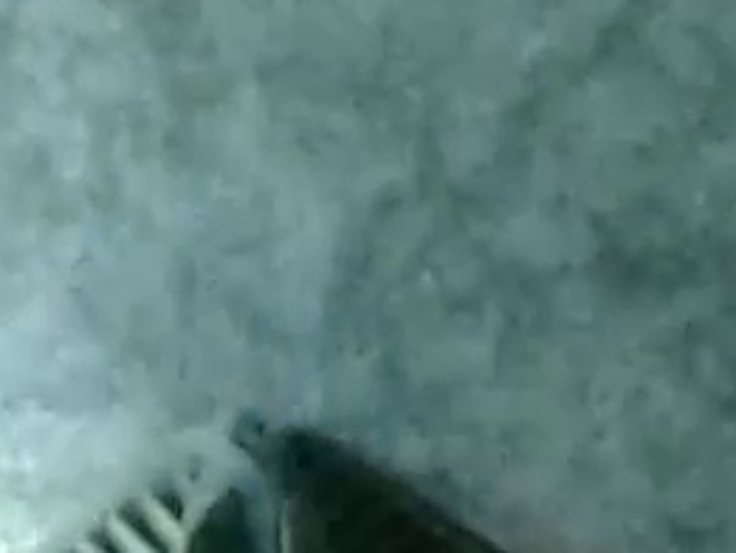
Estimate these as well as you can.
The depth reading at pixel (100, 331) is 12.4 centimetres.
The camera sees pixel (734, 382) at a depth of 12.0 centimetres.
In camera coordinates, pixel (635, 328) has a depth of 12.0 centimetres.
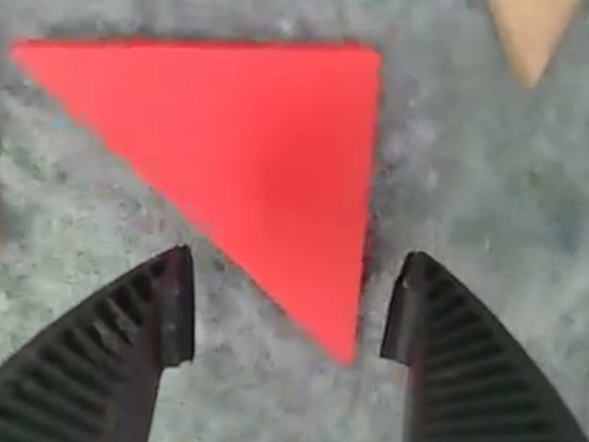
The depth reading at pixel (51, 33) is 14.2 centimetres.
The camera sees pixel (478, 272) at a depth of 17.7 centimetres.
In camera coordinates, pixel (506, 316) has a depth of 18.3 centimetres.
